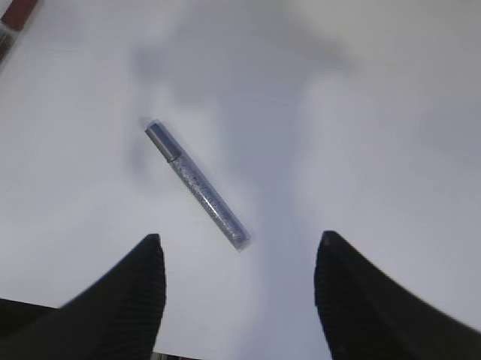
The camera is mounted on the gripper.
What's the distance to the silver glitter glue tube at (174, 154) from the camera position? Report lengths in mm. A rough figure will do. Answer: 297 mm
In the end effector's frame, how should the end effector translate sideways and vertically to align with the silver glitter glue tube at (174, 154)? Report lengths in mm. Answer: 48 mm left, 41 mm down
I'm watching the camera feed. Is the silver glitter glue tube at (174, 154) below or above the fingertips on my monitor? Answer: above
